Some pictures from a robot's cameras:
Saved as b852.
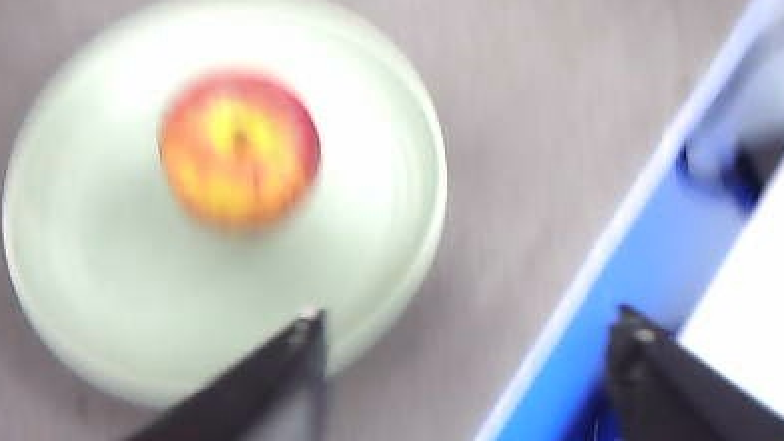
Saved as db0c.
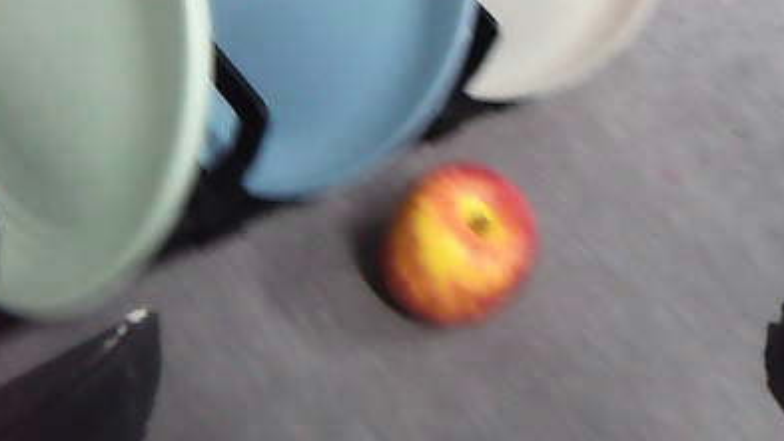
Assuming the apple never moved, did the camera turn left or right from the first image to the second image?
left
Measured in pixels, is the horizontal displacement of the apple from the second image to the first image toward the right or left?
left
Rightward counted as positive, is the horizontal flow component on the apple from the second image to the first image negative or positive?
negative
